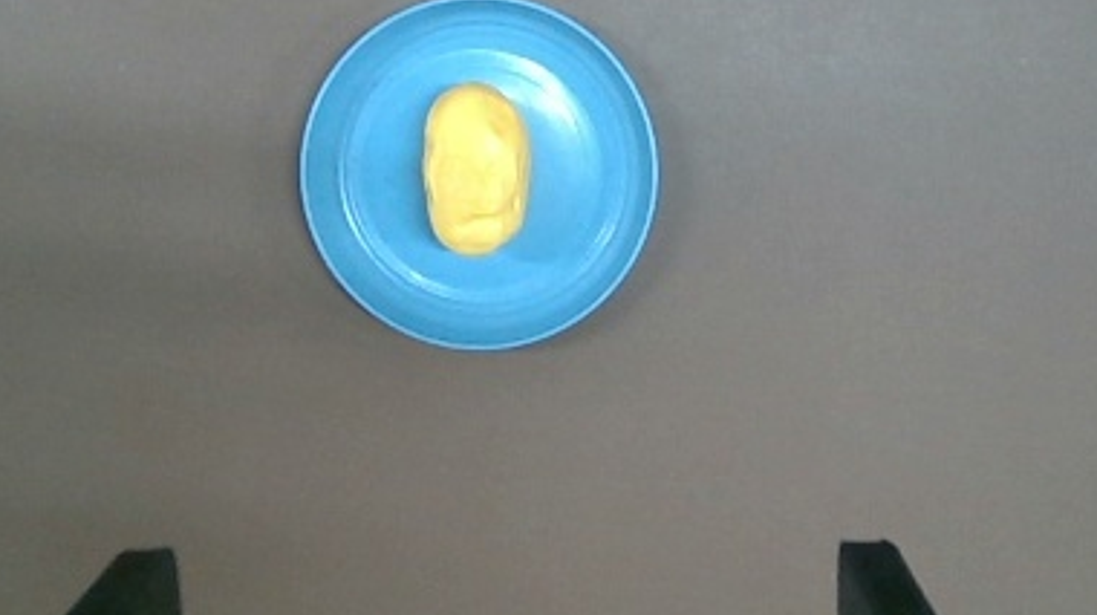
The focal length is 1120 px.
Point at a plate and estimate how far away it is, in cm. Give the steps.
Pixel: (503, 298)
Endpoints: (301, 171), (656, 171)
Apparent span = 656 - 301 = 355 px
Real span: about 19.7 cm
Depth = focal length * real span / apparent span = 1120 * 19.7 / 355 = 62.2 cm
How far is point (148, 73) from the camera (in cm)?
63.4
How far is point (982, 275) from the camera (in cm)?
65.0
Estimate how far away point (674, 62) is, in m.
0.64
